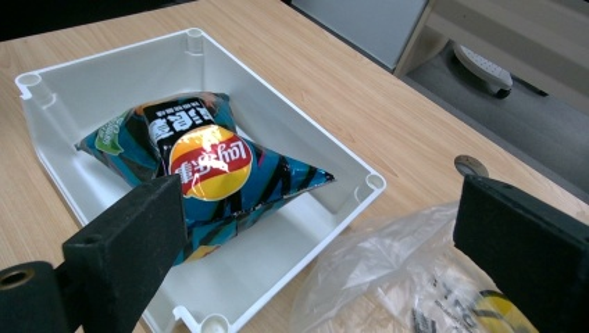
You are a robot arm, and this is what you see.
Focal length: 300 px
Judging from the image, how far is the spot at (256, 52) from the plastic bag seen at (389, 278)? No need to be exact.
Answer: It comes to 16in.
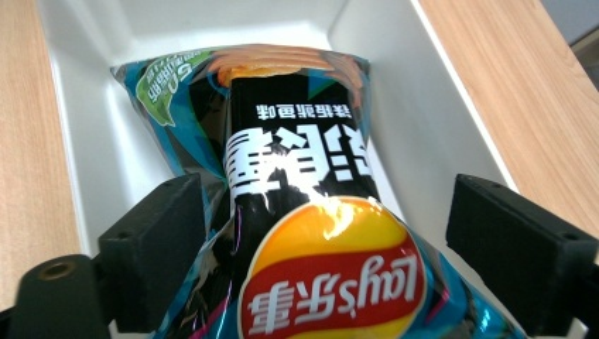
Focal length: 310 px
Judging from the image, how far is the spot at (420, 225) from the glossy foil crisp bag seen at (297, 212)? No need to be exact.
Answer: It comes to 6in.
